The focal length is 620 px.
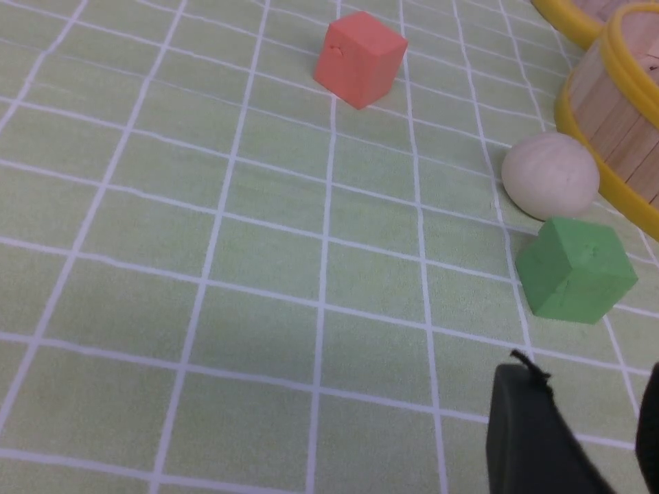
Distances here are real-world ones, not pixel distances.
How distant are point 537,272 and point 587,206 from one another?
6.9 cm

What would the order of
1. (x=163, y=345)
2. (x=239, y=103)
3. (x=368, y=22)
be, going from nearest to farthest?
(x=163, y=345) < (x=239, y=103) < (x=368, y=22)

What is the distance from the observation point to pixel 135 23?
345mm

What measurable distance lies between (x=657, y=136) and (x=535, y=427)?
31.0 cm

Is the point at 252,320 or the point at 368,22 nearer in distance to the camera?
the point at 252,320

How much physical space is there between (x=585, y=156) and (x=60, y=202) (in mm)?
258

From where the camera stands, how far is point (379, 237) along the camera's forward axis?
0.964 ft

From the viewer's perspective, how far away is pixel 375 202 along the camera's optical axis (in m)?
0.31

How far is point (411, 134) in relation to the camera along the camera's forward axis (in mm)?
359

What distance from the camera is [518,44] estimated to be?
0.48 meters

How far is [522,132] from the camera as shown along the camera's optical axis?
39.8cm

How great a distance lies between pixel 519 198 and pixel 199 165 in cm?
17.1

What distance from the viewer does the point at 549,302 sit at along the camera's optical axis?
0.28 meters

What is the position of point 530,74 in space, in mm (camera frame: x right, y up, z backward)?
(148, 128, -456)

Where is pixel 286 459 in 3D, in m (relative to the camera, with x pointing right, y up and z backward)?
(-0.014, -0.072, -0.209)

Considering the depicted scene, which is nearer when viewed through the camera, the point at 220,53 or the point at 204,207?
the point at 204,207

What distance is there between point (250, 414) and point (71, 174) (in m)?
0.13

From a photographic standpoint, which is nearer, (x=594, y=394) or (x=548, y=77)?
(x=594, y=394)

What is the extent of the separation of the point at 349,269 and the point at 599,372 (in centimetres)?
12.5

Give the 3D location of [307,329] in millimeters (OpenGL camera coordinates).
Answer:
(-9, -33, -247)

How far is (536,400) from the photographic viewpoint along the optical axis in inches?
3.86

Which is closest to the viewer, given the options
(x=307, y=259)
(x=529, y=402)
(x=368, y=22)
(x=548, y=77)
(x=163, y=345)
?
(x=529, y=402)

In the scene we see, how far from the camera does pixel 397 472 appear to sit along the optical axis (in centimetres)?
21.9
